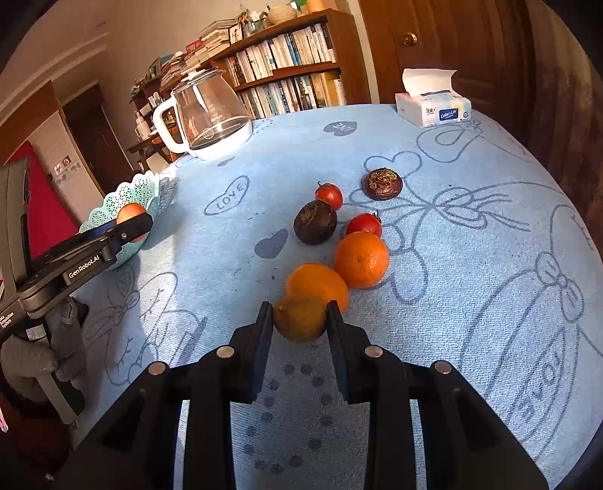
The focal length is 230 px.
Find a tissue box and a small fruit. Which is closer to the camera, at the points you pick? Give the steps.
Tissue box: at (430, 103), depth ≈ 28.7 cm
Small fruit: at (361, 256), depth ≈ 14.8 cm
Compare the depths: 14.8 < 28.7
Answer: small fruit
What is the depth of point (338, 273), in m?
0.157
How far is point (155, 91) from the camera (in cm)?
170.6
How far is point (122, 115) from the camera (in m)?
2.856
